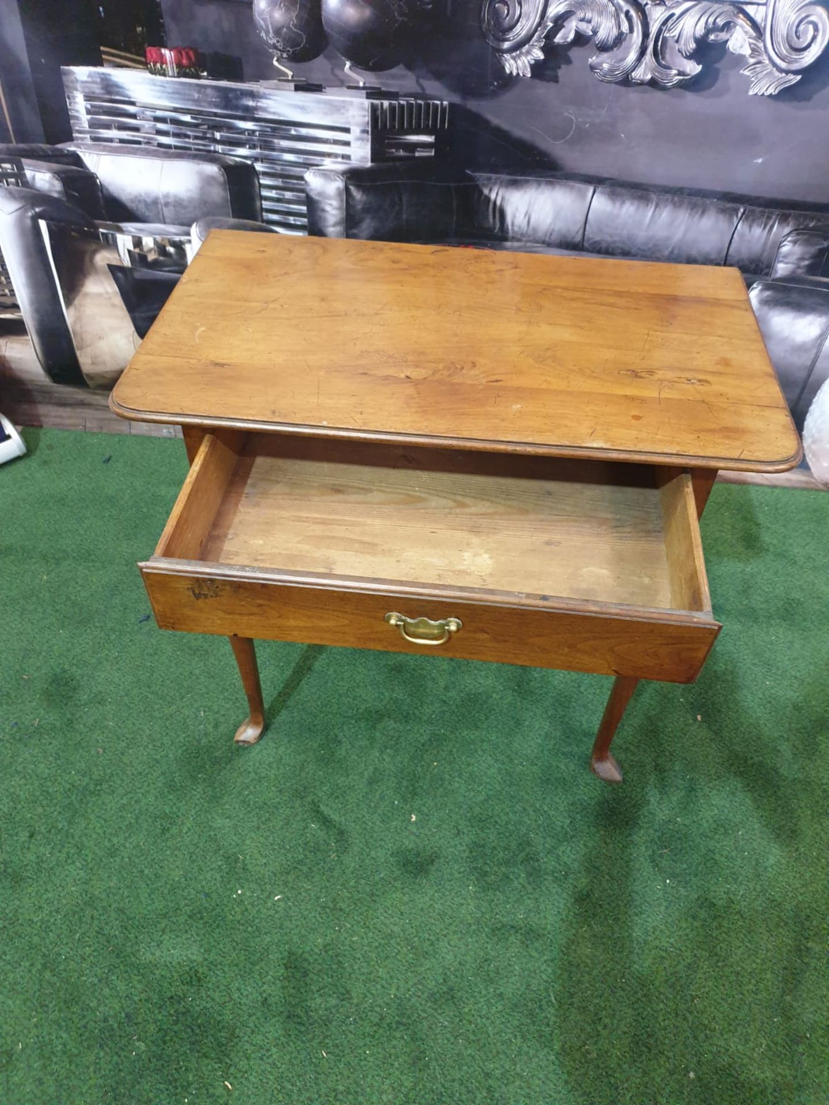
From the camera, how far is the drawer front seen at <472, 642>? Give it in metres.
Its depth is about 0.937 metres.

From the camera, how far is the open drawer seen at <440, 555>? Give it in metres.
Its depth is about 1.067 metres.

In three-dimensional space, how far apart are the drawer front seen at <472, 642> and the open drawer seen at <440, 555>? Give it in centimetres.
roughly 16.4 centimetres

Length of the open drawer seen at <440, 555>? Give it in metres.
Around 0.665 metres long.

